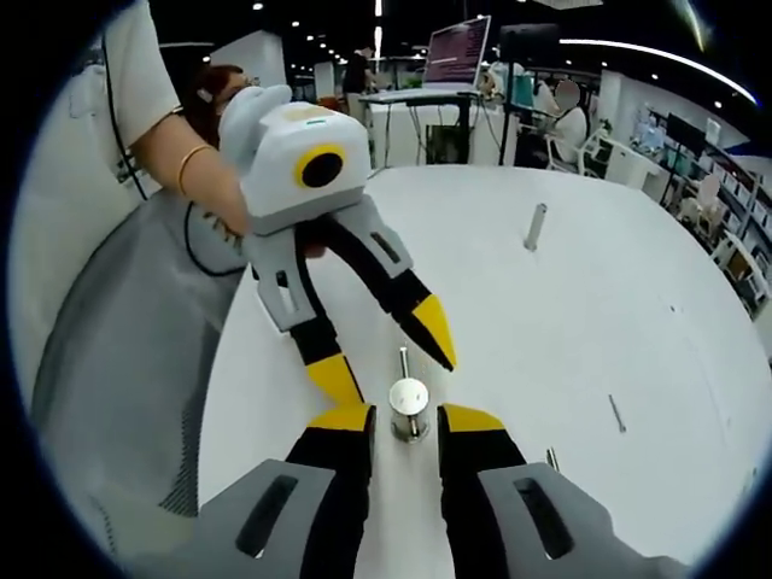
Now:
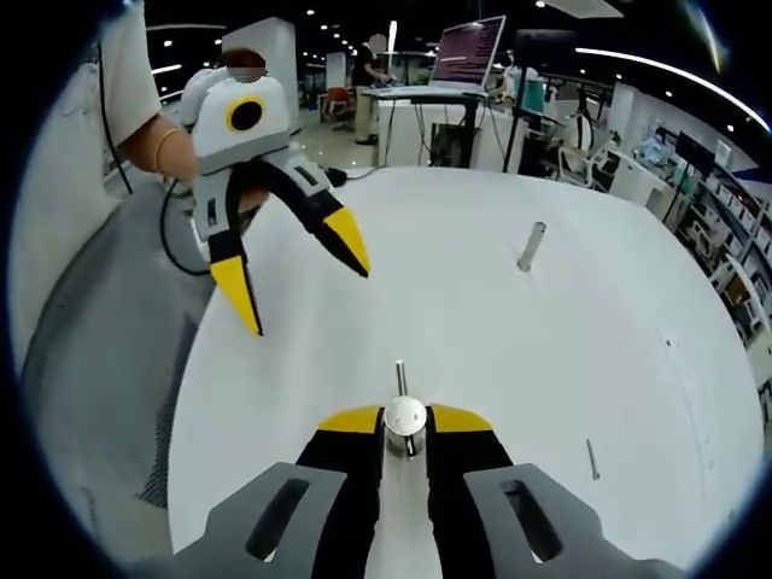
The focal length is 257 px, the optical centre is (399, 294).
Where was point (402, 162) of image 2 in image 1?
[401, 162]
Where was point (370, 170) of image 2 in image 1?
[374, 173]
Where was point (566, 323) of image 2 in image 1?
[575, 296]
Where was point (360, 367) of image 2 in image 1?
[389, 346]
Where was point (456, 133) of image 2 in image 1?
[450, 133]
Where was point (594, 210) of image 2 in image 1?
[593, 196]
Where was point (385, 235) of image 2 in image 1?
[398, 229]
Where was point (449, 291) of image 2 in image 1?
[464, 274]
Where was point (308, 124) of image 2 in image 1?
hidden
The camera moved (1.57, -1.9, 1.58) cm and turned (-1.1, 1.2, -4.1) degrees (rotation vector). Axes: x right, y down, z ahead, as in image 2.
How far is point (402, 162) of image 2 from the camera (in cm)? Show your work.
Match in image 1: (401, 162)
Lens distortion: too large to triangulate
Depth ≈ 182.4 cm
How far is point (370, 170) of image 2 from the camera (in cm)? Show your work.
Match in image 1: (374, 173)
Lens distortion: too large to triangulate
Depth ≈ 47.2 cm
